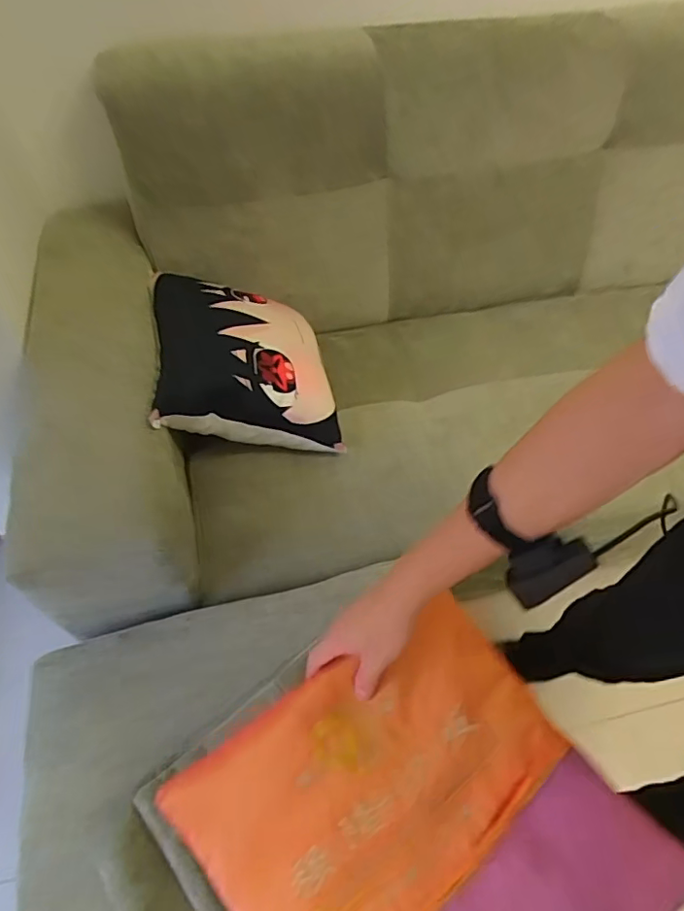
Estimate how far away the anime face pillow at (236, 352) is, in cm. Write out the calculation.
Edges: (150, 412), (337, 412)
Actual span ≈ 33.5 cm
Span in the image = 337 - 150 = 187 px
Focal length ≈ 540 px
Distance from the camera = focal length * actual span / span in the image = 540 * 33.5 / 187 = 96.7 cm
